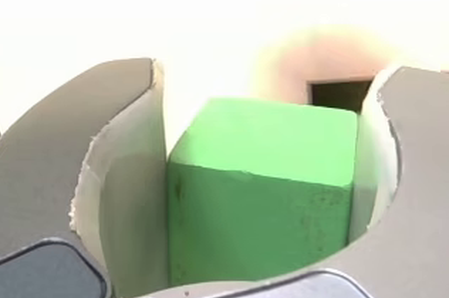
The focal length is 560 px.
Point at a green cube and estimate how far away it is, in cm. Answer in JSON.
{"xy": [260, 170], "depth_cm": 10.7}
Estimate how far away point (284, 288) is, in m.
0.060
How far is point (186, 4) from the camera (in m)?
0.262
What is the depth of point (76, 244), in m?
0.073
